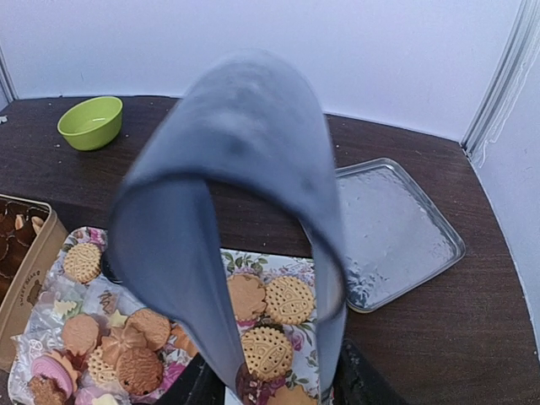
Q: On a slide of this picture viewed from its reverse side, which way from the tan cookie at x=289, y=297 is the brown cookie at x=139, y=367, right or left?
A: right
Q: If the tan cookie at x=289, y=297 were stacked directly on top of the brown cookie at x=139, y=367, which way would the tan cookie at x=289, y=297 have to shift sideways in the image: left or right?
A: left
